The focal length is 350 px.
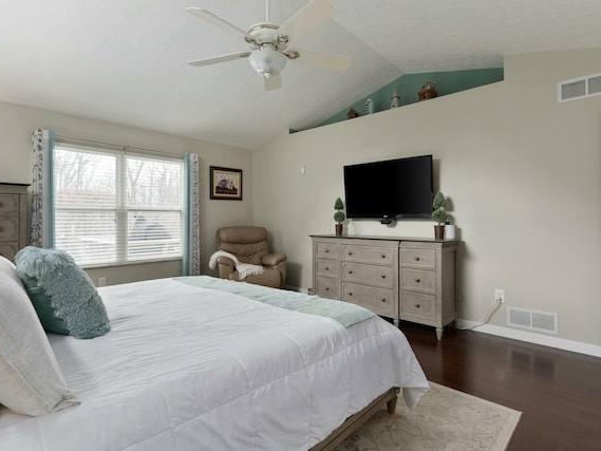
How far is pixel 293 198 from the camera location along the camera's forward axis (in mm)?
5468

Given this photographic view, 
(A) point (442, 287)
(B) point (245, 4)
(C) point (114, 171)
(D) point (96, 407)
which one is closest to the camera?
(D) point (96, 407)

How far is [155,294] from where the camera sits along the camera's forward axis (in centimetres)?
235

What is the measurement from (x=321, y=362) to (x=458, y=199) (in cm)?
293

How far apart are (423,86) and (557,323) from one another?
2.95 m

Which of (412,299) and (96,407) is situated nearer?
(96,407)

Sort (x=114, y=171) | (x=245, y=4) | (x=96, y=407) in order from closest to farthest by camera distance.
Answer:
(x=96, y=407), (x=245, y=4), (x=114, y=171)

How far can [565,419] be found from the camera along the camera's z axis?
2058 mm

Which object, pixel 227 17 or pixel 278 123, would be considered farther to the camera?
pixel 278 123

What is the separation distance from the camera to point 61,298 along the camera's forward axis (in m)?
1.46

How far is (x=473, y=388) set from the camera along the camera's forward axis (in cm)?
244

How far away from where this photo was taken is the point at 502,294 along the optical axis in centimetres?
351

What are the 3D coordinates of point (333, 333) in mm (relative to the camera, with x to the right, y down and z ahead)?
(156, 515, 1662)

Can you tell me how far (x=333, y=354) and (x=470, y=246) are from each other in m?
2.72

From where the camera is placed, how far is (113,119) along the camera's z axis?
4291 millimetres

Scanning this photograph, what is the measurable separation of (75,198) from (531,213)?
4.92 metres

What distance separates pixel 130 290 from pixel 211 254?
303 cm

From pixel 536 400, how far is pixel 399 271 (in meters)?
1.67

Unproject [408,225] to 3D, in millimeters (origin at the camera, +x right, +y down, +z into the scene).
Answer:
(1297, 0, 4198)

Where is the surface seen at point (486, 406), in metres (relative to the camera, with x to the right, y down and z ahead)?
(1.17, 1.14, 2.20)

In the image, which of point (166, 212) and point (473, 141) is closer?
point (473, 141)

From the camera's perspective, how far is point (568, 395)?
2.33m

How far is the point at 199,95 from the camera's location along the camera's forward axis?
13.5ft
